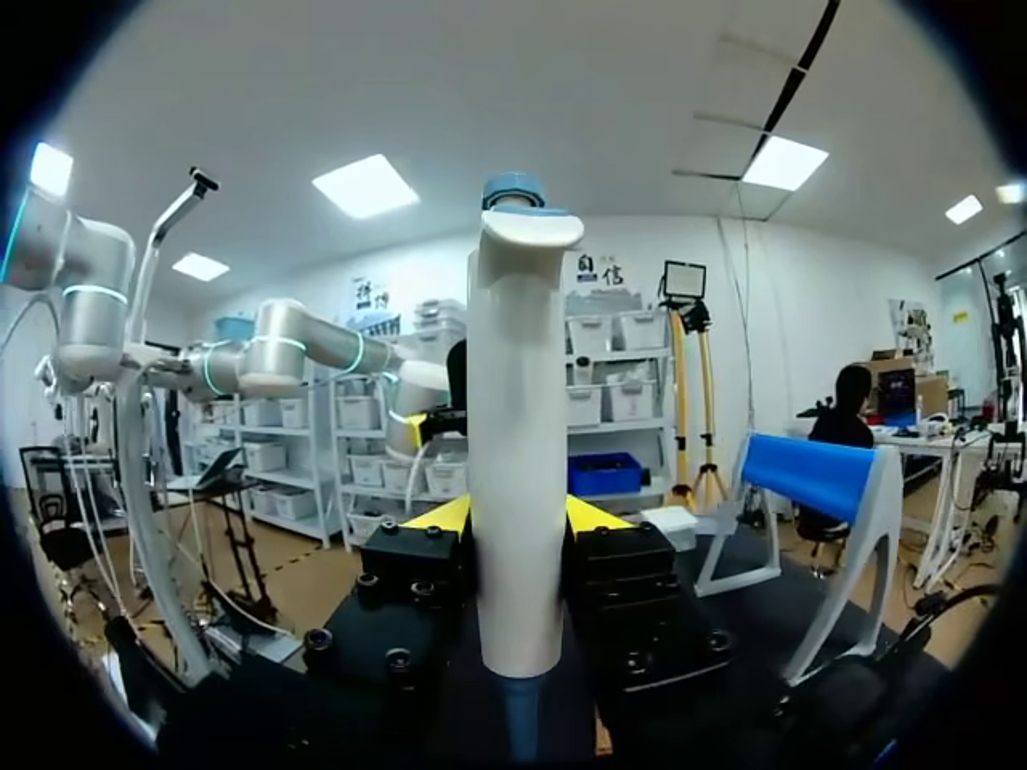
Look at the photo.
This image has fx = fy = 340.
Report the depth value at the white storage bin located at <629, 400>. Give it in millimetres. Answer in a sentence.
That's 1909 millimetres.

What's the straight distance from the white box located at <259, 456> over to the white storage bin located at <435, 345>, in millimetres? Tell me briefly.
About 2041 millimetres, straight-line.

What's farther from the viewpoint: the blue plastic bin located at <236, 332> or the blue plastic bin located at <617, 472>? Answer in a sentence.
My answer is the blue plastic bin located at <236, 332>.

